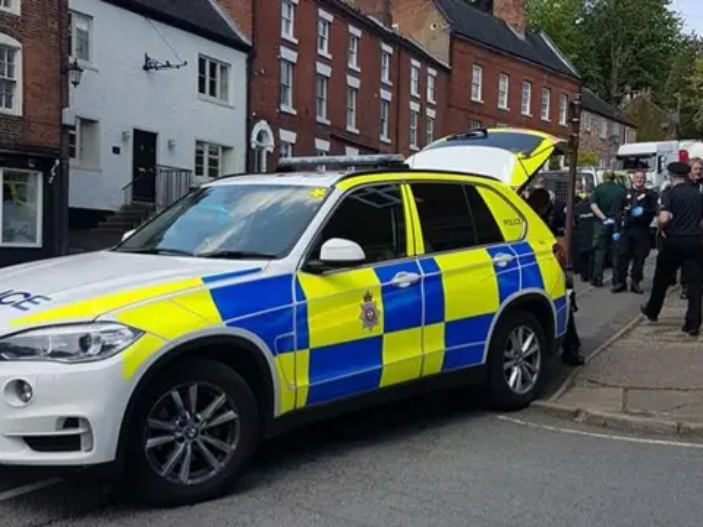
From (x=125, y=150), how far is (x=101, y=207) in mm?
1704

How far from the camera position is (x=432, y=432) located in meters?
6.08

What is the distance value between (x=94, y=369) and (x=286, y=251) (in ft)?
4.62

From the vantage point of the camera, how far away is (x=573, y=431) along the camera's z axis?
6231mm

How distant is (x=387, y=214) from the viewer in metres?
5.85

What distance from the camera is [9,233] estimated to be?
67.6 ft

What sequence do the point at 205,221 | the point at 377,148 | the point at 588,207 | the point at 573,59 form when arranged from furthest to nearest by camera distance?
the point at 573,59
the point at 377,148
the point at 588,207
the point at 205,221

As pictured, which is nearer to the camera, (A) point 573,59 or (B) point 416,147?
(B) point 416,147

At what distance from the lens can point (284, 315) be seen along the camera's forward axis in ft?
16.0

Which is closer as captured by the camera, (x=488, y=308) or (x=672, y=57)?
(x=488, y=308)

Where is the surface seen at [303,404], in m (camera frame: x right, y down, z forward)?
(-0.26, 0.78, 5.03)

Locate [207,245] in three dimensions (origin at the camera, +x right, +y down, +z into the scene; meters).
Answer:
(-0.86, -0.11, 5.39)

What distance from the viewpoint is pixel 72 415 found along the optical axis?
161 inches

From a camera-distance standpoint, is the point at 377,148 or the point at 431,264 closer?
the point at 431,264

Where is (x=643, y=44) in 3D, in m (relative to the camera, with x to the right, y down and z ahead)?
(22.56, -16.91, 69.42)

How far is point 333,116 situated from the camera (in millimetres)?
33486

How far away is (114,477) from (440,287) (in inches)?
98.1

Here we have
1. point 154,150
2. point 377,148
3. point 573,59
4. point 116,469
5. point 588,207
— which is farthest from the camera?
point 573,59

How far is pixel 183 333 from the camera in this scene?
4.40m

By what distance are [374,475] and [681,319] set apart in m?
6.39

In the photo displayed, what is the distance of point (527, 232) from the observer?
692 centimetres

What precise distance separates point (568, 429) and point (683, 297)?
6.50 m

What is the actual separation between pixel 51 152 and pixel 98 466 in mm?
18119
